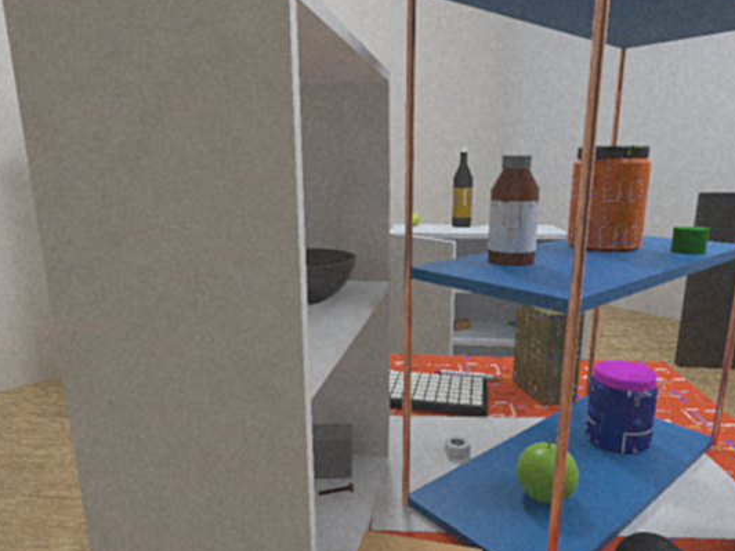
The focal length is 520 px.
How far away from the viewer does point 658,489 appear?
0.623 meters

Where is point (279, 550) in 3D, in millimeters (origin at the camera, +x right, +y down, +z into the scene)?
(-62, 194, 363)

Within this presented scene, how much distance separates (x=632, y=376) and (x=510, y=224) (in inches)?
12.29

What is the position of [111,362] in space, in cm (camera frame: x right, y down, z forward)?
(-17.6, 6.0, 35.9)

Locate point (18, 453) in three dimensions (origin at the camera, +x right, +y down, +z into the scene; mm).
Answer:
(-1329, 680, 1980)

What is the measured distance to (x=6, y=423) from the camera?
222.0 cm

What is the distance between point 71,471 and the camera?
1859 mm

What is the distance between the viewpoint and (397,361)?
1.081 meters

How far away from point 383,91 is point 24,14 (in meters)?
0.367

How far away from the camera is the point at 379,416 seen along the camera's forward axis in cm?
69.1

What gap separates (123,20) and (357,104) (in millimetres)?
337

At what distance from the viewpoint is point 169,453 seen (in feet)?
1.198

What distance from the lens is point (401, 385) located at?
0.915m

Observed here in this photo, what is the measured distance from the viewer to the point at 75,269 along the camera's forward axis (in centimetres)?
34.9

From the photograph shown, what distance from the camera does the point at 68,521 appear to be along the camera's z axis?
1.594m
